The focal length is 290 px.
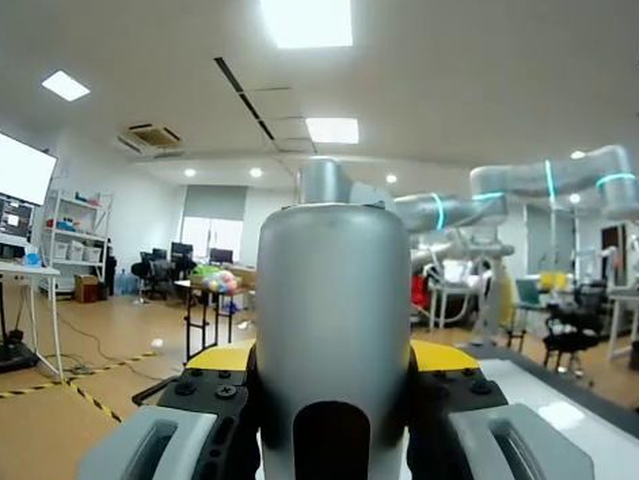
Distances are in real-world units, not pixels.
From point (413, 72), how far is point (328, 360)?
2.633m

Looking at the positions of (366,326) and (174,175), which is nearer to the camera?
(366,326)

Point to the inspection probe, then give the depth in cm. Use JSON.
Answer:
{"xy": [331, 319], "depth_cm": 7.5}

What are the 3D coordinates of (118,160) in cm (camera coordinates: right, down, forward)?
(-367.9, -135.3, 414.5)

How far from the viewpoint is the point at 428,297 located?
4527 millimetres

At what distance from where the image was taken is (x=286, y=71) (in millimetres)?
2258

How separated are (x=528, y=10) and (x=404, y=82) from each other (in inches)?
53.29

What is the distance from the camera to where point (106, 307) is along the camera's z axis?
10.664ft

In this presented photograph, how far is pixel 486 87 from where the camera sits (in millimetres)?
2059

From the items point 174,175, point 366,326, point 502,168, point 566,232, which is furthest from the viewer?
point 174,175

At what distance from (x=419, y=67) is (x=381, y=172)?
8.163ft

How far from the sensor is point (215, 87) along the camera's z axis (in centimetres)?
248.5

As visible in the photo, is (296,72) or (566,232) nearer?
(296,72)

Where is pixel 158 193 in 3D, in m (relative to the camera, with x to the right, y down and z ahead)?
(-3.349, -0.906, 5.215)

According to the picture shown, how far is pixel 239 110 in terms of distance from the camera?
297.8 cm

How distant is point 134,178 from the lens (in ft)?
15.058

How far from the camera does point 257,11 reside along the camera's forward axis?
4.963 ft

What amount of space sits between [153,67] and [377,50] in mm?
2066
